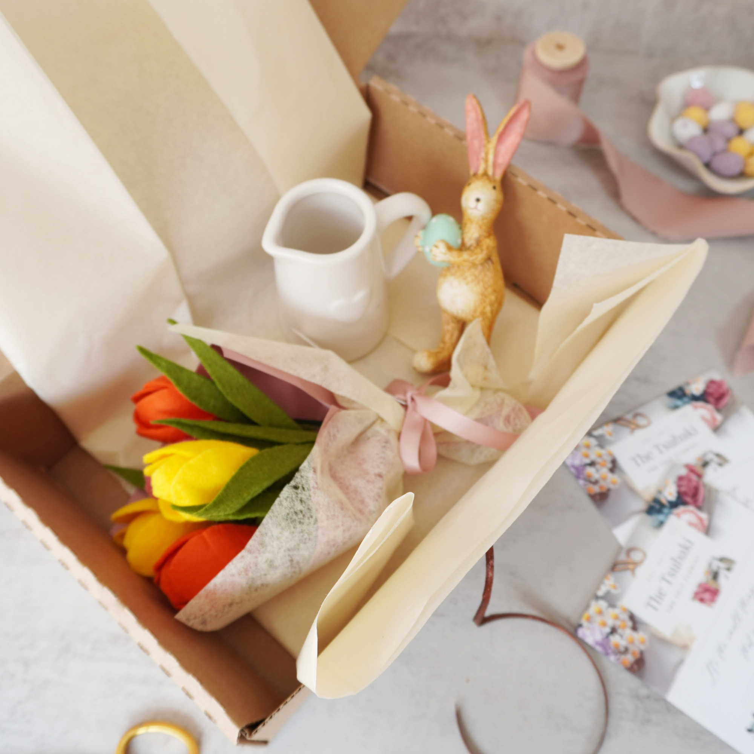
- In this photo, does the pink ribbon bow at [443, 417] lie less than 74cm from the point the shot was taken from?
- Yes
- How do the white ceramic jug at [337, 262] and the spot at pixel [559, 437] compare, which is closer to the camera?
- I'd say the spot at pixel [559, 437].
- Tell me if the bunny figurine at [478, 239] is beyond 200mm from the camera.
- Yes
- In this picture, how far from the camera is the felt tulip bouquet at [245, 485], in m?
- That's 0.415m.
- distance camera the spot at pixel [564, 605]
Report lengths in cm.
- It's 49.1cm away.
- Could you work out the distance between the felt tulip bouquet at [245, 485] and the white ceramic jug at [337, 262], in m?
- They're about 0.125m apart.
